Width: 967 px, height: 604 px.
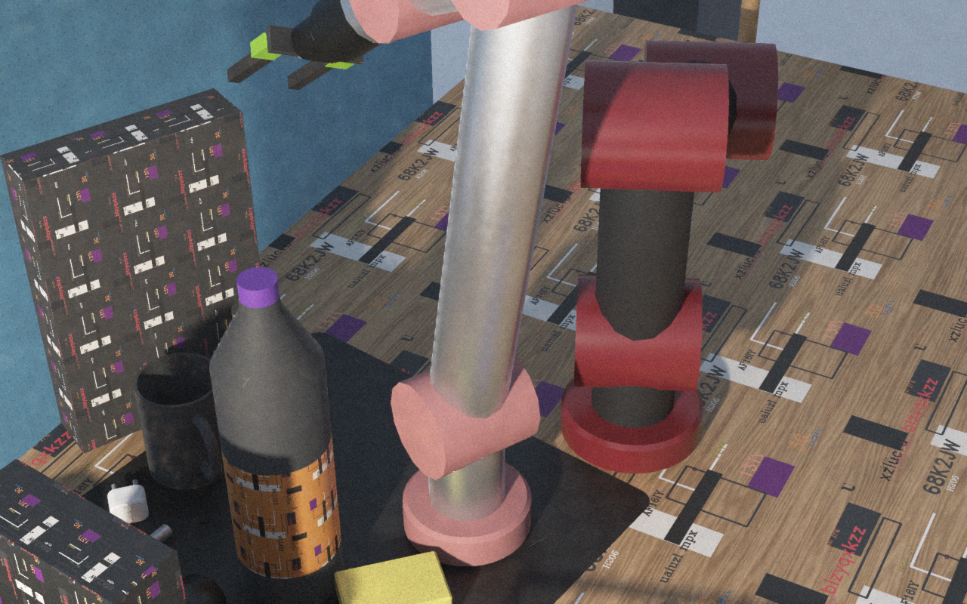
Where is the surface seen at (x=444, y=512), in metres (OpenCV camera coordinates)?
(-0.033, 0.181, 1.306)

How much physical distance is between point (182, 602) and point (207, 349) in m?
0.455

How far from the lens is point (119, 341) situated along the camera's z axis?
138.8cm

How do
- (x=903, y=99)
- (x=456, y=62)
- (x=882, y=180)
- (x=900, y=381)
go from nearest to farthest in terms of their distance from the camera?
(x=900, y=381) → (x=882, y=180) → (x=903, y=99) → (x=456, y=62)

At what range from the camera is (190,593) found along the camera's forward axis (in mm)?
1211

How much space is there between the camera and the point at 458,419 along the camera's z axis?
1.223 m

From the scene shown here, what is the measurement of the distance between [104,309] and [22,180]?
158 mm

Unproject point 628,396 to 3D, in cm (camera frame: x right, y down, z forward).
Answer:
(13.2, 8.6, 137.7)

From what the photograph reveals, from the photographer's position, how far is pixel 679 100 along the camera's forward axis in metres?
1.154

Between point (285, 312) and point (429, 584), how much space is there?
0.275 metres

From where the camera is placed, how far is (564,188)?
1797 millimetres

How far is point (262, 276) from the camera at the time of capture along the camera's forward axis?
1121mm

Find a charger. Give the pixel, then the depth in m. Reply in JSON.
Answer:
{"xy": [128, 503], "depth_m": 1.340}

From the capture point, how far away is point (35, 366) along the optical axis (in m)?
1.753

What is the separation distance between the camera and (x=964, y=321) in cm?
158.2

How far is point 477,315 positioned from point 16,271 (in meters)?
0.742

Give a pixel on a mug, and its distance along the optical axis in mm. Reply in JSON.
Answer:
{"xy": [181, 427], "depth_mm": 1344}

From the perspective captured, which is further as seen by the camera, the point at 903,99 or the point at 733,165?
the point at 903,99

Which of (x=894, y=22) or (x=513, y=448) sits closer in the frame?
(x=513, y=448)
